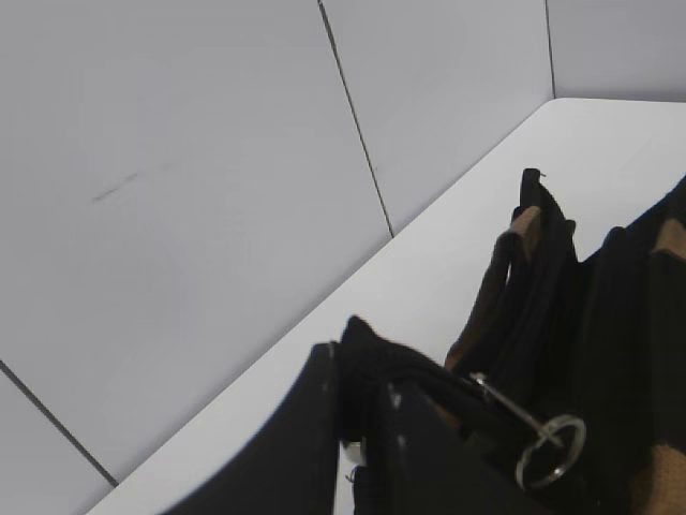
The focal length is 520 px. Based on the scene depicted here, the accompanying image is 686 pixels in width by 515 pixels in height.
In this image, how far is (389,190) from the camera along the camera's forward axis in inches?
23.58

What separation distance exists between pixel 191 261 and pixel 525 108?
0.507 metres

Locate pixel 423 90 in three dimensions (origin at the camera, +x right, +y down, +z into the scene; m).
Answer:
(0.088, -0.172, 0.596)

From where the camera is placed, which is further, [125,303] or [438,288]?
[438,288]

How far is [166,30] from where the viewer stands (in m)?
0.402

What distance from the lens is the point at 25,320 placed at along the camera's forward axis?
387 millimetres

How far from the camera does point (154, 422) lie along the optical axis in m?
0.475

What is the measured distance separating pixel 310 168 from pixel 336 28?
0.134 meters

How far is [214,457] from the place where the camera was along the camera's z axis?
0.448 meters

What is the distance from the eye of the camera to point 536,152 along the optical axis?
0.647 metres

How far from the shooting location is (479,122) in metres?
0.672

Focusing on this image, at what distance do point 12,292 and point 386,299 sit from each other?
31.7cm

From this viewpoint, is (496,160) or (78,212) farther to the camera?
(496,160)

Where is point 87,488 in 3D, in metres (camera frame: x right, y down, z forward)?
(-0.219, 0.209, 0.450)

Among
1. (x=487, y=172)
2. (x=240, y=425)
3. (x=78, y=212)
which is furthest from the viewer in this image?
(x=487, y=172)

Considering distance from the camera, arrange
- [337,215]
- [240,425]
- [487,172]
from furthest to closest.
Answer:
[487,172], [337,215], [240,425]

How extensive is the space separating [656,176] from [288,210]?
1.228 ft

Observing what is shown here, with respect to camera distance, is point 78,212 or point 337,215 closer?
point 78,212

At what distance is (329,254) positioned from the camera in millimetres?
562

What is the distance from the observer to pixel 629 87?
684 mm

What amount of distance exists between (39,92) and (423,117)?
0.389 m

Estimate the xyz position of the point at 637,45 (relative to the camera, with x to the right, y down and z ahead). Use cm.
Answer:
(36.0, -24.3, 65.6)

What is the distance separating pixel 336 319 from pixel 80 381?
0.758 feet
